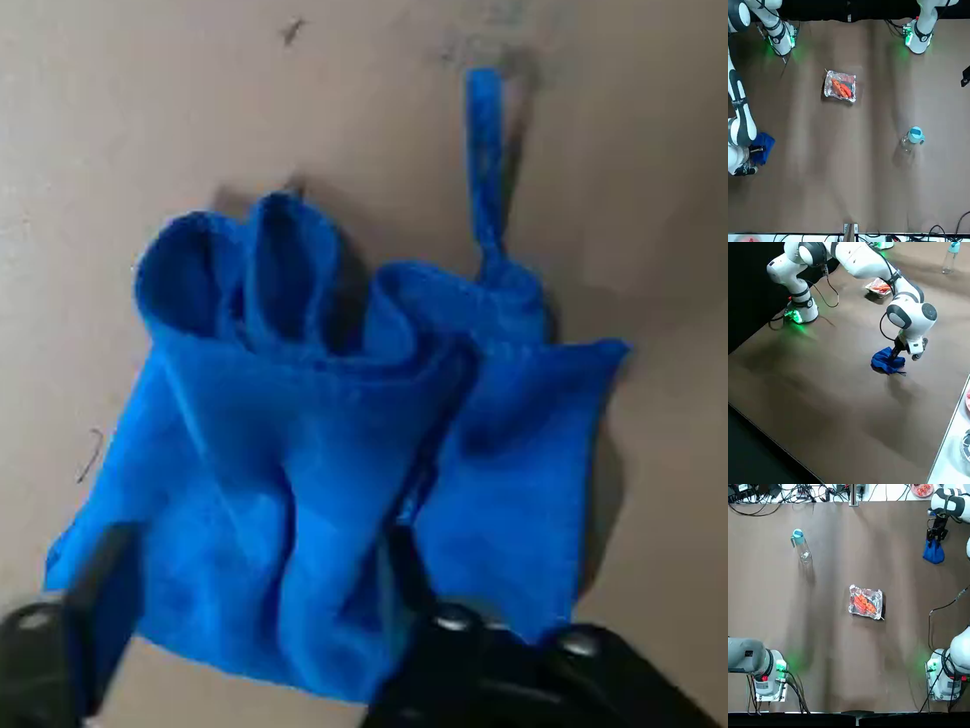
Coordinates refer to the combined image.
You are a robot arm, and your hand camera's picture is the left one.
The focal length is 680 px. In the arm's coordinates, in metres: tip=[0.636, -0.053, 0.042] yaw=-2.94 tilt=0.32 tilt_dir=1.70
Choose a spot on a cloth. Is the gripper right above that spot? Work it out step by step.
Cloth: pixel (315, 416)
Going straight down, the gripper lands at: (266, 531)
Offset right in the image ~ 0.012 m
Offset up in the image ~ 0.035 m
Image right, in the arm's axes = (cos(yaw), sin(yaw)) = (cos(-2.94), sin(-2.94)) = (-0.980, -0.200)
Image up, in the arm's axes = (-sin(yaw), cos(yaw)) = (0.200, -0.980)
Move = offset right * image right + offset up * image up = 0.012 * (-0.980, -0.200) + 0.035 * (0.200, -0.980) = (-0.005, -0.037) m
New position = tip + move = (0.636, -0.053) + (-0.005, -0.037) = (0.631, -0.090) m
Distance to move = sqrt((-0.005)**2 + (-0.037)**2) = 0.037 m
Lined up (within 0.02 m)? 0.037 >= 0.02, so no
